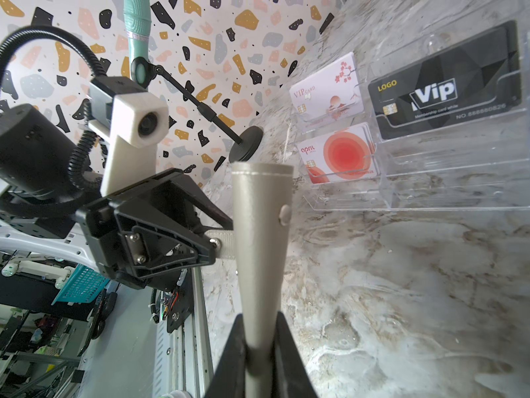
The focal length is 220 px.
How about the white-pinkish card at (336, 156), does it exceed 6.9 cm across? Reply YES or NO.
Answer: NO
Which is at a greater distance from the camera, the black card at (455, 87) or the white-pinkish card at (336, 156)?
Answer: The white-pinkish card
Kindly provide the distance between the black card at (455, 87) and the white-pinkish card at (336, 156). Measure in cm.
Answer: 11.2 cm
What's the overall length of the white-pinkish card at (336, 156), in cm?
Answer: 8.4 cm
